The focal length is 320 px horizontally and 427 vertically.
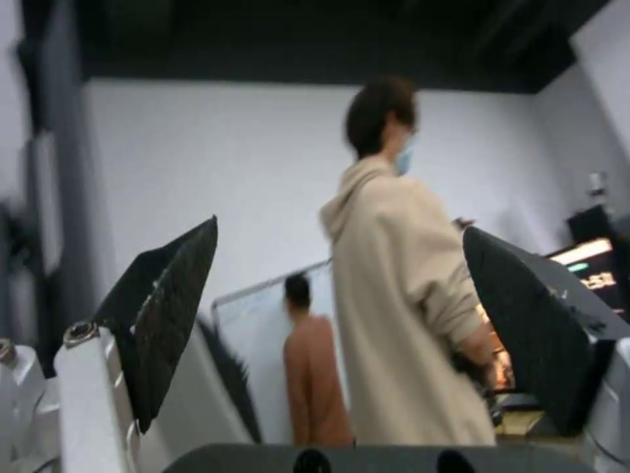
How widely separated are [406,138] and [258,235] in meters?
1.962

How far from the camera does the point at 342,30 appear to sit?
4025 millimetres

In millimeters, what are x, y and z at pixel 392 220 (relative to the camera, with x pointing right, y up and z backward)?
(201, 31, -813)

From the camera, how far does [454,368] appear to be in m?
0.810

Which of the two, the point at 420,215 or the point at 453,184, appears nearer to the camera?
the point at 420,215

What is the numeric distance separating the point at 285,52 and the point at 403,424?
11.188 ft

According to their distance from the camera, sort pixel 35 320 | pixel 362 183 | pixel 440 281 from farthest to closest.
pixel 362 183, pixel 440 281, pixel 35 320

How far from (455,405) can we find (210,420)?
2.994ft

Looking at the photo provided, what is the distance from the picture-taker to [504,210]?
14.183 ft

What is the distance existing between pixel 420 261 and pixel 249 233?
2.248m

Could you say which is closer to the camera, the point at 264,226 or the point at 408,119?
the point at 408,119

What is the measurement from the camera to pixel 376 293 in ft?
2.714

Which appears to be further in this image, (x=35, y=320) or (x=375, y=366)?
(x=375, y=366)

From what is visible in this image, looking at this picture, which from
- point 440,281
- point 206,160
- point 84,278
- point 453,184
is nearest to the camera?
point 84,278

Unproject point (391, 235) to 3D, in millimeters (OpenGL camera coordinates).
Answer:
(198, 2, -813)

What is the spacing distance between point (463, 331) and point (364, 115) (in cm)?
64.1

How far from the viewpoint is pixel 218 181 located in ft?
9.476

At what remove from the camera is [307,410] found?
207.4 centimetres

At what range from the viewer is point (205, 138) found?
294.8 cm

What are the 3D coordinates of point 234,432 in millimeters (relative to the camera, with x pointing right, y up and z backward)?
(-308, -574, -1238)

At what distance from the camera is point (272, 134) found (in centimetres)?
325.1

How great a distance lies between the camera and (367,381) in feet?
2.727

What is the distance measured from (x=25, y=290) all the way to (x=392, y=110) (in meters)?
1.023
